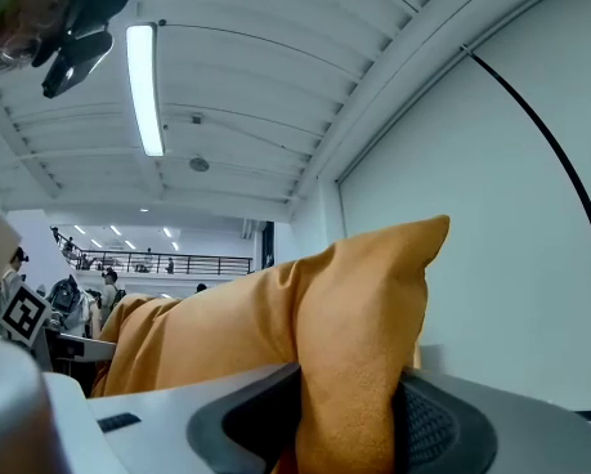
- Say the depth of pixel (428, 183). Measure in cm. Answer in a sentence.
- The distance from the camera to pixel (428, 183) is 105.9 cm.
- What's the camera depth reading for pixel (171, 245) in cm? Answer in a sentence.
- Looking through the camera, pixel (171, 245) is about 640.7 cm away.
- distance from camera to pixel (510, 309) in cm? Answer in a sentence.
- The image puts pixel (510, 309) at a depth of 48.5 cm.
- Depth reading at pixel (300, 226) in cm? Answer in a sentence.
- The z-distance from the camera to pixel (300, 226) is 273.0 cm.
